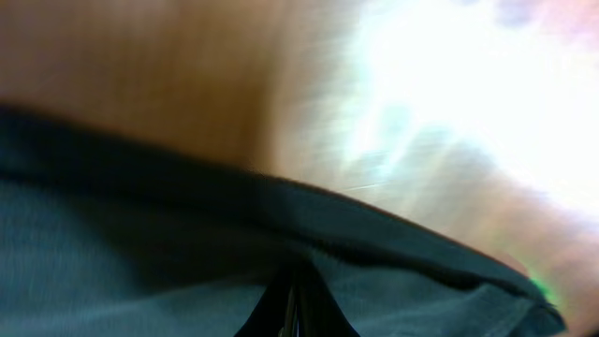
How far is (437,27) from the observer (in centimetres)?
6.2

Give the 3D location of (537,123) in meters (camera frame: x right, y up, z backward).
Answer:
(0.063, 0.012, -0.079)

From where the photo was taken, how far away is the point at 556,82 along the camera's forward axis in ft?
0.236

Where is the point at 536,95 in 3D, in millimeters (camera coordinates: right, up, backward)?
(59, 18, -74)

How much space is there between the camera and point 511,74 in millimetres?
69

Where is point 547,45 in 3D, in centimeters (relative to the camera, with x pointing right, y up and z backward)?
(5.5, 2.7, -6.6)

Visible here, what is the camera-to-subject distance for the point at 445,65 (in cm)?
6.7

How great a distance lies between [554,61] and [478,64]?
1.8 cm

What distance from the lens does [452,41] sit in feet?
0.209

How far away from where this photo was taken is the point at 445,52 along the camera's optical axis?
0.213 ft

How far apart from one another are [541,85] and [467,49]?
0.077 feet

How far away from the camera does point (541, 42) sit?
0.065 m

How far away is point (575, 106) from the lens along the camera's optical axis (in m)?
0.077

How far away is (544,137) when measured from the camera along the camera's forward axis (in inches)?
3.21
